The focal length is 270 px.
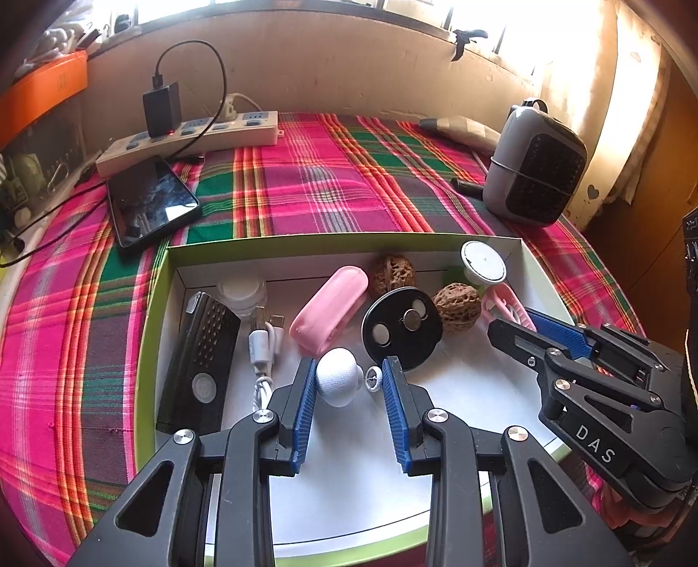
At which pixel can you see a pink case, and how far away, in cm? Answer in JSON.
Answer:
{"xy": [329, 309], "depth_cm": 12.4}

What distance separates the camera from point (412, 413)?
0.080 metres

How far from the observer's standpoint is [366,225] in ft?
0.669

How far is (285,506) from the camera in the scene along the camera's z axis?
8.8 cm

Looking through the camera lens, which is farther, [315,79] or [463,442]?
[315,79]

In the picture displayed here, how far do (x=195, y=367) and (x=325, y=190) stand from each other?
18.2cm

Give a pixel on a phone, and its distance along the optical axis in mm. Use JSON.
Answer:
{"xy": [150, 203], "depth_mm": 173}

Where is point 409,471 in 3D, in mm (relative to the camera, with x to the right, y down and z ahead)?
(18, 52, 66)

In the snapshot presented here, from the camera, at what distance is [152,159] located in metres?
0.216

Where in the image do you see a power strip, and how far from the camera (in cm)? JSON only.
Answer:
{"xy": [244, 134], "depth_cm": 25.1}

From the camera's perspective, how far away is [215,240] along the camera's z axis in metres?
0.170

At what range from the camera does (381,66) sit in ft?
1.117

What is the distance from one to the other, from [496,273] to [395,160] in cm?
21.3

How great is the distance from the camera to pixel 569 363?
0.288ft

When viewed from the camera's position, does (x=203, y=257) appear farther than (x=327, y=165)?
No

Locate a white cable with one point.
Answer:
(261,348)

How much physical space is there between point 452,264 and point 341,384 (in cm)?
12.0

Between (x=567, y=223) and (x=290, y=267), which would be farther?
(x=567, y=223)

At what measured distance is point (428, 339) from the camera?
13.2 centimetres

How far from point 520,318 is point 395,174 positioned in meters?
0.198

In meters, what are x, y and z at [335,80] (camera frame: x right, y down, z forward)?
(-0.023, -0.370, 0.351)
